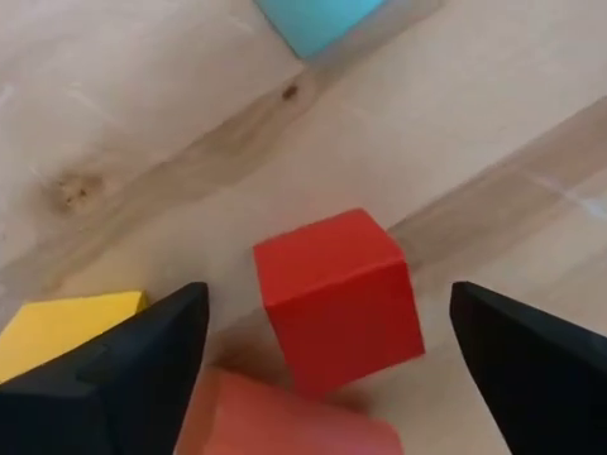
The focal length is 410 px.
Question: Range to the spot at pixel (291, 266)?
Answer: Around 0.091 m.

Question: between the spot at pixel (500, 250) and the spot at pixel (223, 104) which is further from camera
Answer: the spot at pixel (500, 250)

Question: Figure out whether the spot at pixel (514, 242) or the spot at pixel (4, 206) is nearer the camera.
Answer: the spot at pixel (4, 206)

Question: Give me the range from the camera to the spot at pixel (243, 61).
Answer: Estimated at 0.090 m.

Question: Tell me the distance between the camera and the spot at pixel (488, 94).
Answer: The camera is 0.103 m from the spot at pixel (488, 94).

